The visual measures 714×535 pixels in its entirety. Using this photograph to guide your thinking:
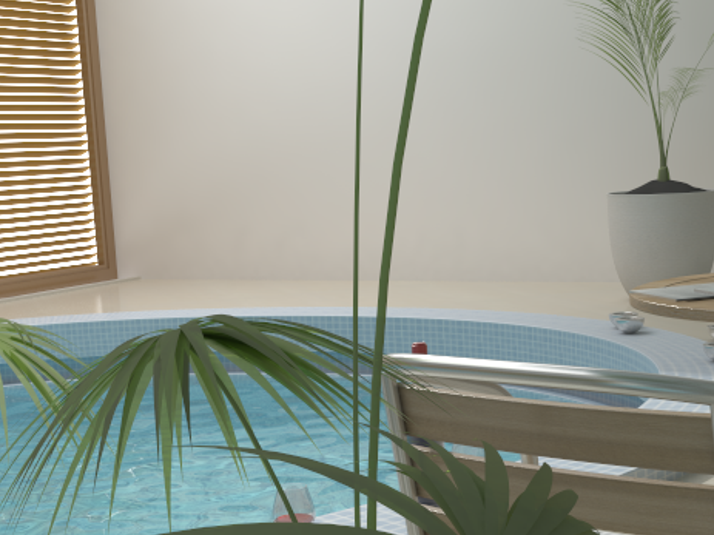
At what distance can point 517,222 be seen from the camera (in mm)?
9515

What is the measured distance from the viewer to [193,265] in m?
10.9

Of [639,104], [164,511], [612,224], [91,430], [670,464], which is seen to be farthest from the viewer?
[639,104]

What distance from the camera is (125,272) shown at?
1124 centimetres

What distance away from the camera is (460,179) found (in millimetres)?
9703

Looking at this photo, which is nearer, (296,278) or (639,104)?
(639,104)

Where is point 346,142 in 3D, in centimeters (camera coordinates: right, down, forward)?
(-7, -91, 1012)

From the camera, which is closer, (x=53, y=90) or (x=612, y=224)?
(x=612, y=224)

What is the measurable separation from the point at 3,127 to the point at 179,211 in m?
1.43

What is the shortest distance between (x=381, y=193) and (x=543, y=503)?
9085 mm

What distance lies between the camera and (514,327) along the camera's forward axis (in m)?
6.80

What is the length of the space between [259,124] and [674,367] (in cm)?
574

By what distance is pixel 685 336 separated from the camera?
6.06 m

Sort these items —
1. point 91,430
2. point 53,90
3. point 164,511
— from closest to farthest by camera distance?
point 91,430 < point 164,511 < point 53,90

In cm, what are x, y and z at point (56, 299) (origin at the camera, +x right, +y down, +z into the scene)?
(-212, 24, 987)

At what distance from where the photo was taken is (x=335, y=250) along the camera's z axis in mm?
10264

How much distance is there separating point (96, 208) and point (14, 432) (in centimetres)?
488

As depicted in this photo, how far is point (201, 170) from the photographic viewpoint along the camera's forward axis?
424 inches

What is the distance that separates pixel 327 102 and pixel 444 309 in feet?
10.1

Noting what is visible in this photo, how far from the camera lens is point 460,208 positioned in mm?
9721

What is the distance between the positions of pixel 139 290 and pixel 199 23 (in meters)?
2.09

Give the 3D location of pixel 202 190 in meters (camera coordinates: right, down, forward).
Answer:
(-1.18, -0.59, 10.79)

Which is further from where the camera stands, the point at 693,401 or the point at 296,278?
the point at 296,278
